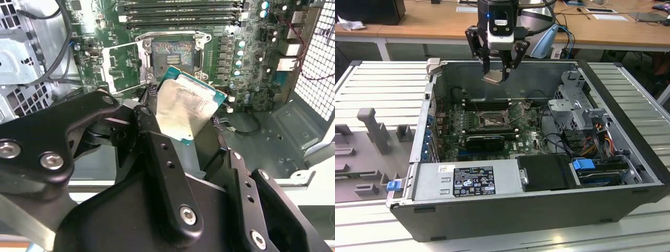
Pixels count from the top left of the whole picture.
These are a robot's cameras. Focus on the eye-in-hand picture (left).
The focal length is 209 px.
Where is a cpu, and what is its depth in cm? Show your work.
Position in the image: (188, 102)
Endpoints: (157, 87), (206, 122)
Span in the image = sqrt((206 - 157)^2 + (122 - 87)^2) = 60 px
True span: about 4.3 cm
Depth = focal length * true span / span in the image = 209 * 4.3 / 60 = 15.0 cm
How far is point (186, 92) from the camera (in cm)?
13.8
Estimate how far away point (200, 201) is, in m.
0.078
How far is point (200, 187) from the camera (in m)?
0.085
